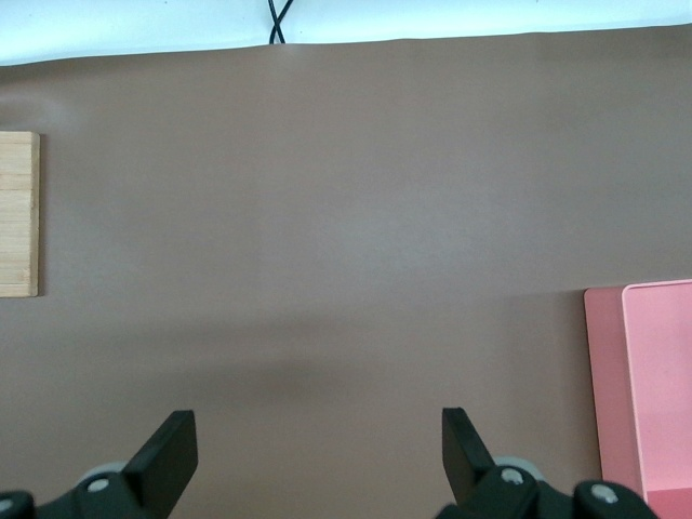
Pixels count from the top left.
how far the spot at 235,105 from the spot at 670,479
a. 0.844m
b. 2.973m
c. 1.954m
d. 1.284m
a
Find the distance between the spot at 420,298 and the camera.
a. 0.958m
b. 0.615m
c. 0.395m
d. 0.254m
b
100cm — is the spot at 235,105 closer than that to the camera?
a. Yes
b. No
a
